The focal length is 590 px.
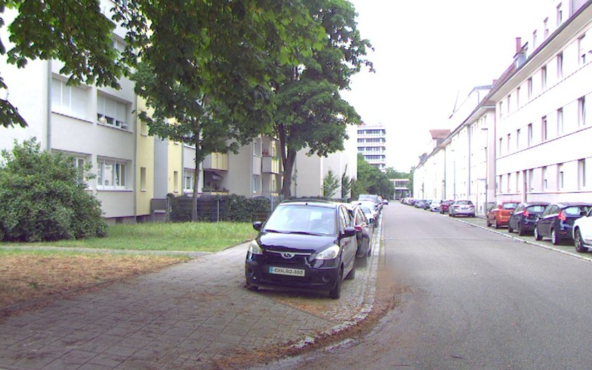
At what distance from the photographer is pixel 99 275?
30.3 ft

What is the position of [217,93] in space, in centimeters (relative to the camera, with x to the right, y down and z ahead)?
(-111, -122, 815)

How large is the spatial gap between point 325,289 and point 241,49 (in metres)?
4.07

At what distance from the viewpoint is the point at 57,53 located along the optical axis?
11.2 m

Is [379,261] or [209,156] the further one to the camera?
[209,156]

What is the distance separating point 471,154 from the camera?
224 feet

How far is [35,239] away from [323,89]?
22661 millimetres

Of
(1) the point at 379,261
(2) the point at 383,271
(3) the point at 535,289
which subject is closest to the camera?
(3) the point at 535,289

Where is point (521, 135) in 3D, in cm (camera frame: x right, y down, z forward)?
(1565, -335, 4327)

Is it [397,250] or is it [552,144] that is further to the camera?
[552,144]

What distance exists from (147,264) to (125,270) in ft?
3.19

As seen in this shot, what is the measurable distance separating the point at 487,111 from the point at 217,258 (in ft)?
171

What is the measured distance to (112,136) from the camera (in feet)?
86.0

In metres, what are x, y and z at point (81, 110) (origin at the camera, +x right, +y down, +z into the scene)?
(-9.07, -3.05, 24.06)

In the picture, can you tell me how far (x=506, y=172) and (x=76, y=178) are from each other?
36.9 meters

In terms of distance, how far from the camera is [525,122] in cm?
4268

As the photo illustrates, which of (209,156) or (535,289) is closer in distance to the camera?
(535,289)

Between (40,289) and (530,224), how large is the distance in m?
21.2

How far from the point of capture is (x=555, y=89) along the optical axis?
3519 cm

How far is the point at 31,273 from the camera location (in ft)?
28.6

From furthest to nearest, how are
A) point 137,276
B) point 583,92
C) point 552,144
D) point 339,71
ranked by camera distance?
1. point 339,71
2. point 552,144
3. point 583,92
4. point 137,276

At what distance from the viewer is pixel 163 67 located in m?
7.46

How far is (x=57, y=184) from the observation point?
17795mm
